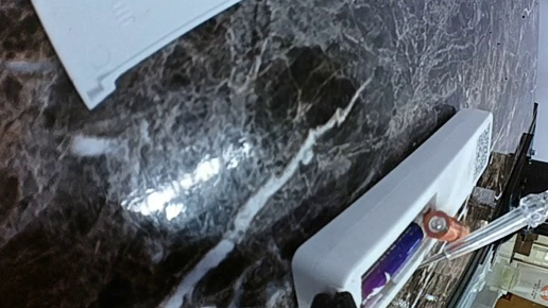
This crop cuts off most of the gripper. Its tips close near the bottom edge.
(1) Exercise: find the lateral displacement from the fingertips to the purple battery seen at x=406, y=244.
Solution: right by 2.5 centimetres
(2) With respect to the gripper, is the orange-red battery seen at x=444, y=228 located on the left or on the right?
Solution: right
